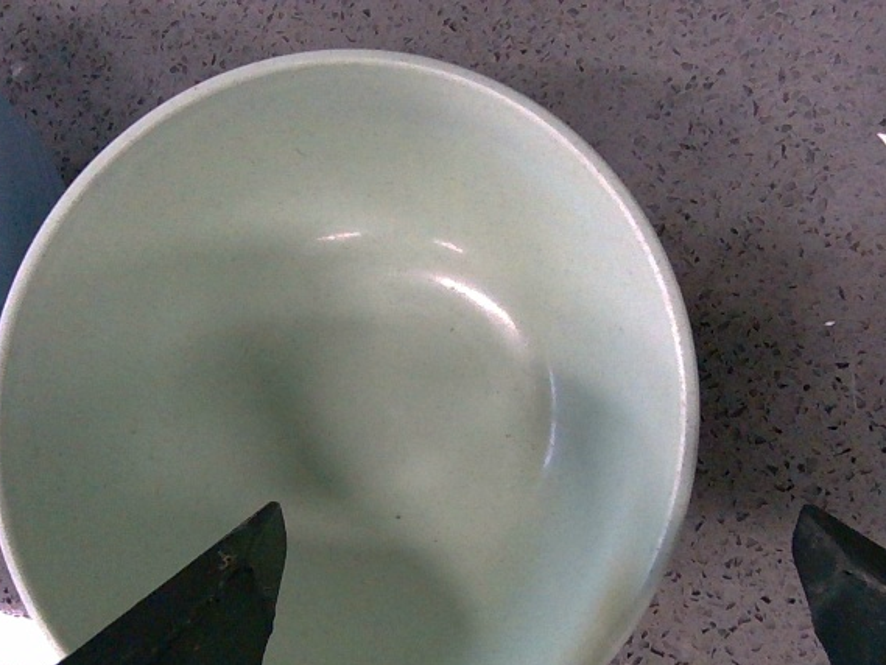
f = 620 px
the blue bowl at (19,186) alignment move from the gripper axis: 10.5 cm left, then 4.0 cm up
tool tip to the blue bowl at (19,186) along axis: 5.7 cm
